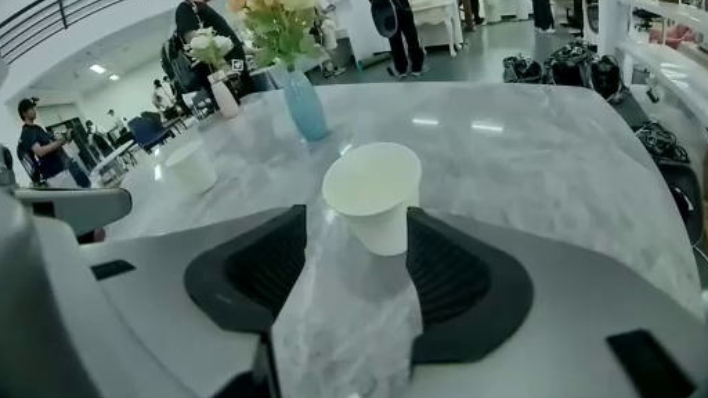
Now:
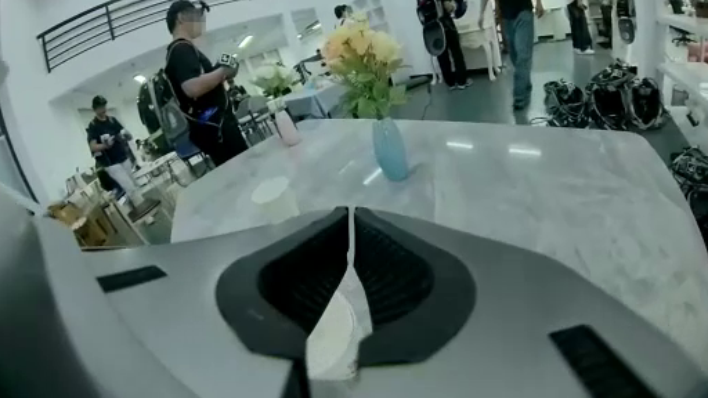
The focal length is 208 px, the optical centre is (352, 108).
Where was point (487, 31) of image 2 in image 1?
[449, 7]
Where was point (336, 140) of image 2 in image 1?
[275, 111]
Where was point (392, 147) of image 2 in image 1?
[304, 104]
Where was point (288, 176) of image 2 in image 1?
[219, 146]
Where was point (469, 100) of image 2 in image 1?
[430, 75]
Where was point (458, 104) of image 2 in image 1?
[419, 79]
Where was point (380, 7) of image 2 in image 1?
out of view
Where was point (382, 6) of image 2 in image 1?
out of view
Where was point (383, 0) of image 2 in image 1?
out of view
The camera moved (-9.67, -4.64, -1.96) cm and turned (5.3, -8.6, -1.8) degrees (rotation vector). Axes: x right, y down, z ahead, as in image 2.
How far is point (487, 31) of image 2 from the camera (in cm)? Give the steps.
Same point in image 1: (449, 7)
Lens distortion: too large to triangulate
Estimated depth ≈ 255.6 cm
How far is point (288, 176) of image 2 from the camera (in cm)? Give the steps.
Same point in image 1: (219, 146)
Lens distortion: too large to triangulate
Estimated depth ≈ 52.0 cm
